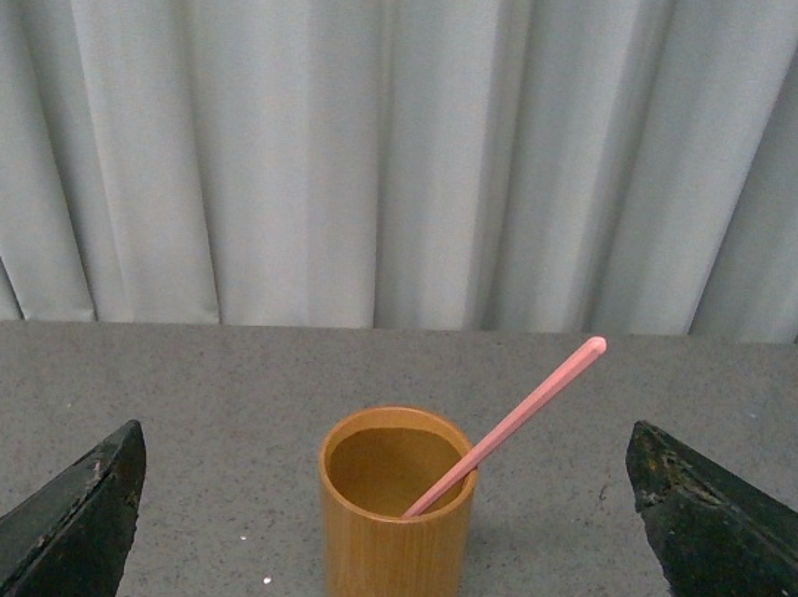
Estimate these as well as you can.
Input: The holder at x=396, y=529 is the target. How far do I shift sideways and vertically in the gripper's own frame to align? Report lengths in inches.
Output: Right by 1in / down by 6in
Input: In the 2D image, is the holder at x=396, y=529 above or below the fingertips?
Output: Below
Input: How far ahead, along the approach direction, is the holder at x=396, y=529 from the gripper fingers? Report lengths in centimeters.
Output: ~11cm
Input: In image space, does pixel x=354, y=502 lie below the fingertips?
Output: Yes
